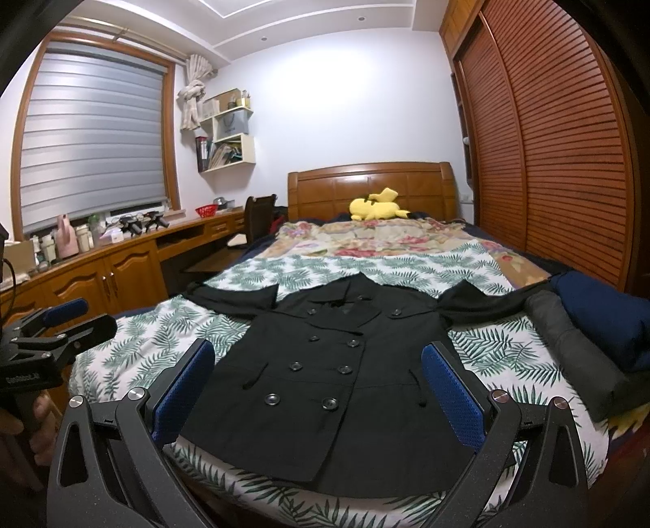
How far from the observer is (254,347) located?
49.4 centimetres

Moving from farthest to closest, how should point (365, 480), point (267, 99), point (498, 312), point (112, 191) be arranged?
point (267, 99)
point (112, 191)
point (498, 312)
point (365, 480)

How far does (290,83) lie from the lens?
1899mm

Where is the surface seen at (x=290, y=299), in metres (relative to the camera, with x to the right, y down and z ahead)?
(-0.077, 0.083, 0.707)

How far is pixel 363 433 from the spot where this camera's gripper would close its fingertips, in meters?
0.222

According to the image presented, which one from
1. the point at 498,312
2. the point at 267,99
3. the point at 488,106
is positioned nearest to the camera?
the point at 498,312

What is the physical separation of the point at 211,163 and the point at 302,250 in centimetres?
148.0

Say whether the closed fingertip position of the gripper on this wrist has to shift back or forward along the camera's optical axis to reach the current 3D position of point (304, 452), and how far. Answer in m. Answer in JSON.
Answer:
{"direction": "forward", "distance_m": 0.112}

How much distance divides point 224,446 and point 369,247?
1217 mm

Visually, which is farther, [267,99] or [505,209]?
[267,99]

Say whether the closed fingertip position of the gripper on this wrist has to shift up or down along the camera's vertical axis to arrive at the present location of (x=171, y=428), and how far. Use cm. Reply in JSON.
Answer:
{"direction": "down", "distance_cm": 2.0}

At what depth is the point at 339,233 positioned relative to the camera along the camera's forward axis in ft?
5.600

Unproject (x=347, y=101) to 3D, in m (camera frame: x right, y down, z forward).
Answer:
(0.269, -1.497, 1.857)

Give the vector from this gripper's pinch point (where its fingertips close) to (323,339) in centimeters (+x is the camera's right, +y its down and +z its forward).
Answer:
(1.3, 11.0, 38.7)

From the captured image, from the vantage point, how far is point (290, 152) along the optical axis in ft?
6.935

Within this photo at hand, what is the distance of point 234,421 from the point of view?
0.292 meters

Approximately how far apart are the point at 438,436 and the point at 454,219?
191.6cm

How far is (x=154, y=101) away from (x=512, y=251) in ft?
8.766

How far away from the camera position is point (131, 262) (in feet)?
3.480

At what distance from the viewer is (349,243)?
58.12 inches

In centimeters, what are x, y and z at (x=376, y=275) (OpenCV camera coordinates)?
(21.2, 2.0, 88.0)

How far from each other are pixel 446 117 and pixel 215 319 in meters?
2.283

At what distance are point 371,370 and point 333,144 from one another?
2059 millimetres

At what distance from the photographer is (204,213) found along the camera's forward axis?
1.959 metres

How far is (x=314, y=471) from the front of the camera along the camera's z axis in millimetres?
211

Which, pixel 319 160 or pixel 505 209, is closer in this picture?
pixel 505 209

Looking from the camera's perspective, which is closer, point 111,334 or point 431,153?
point 111,334
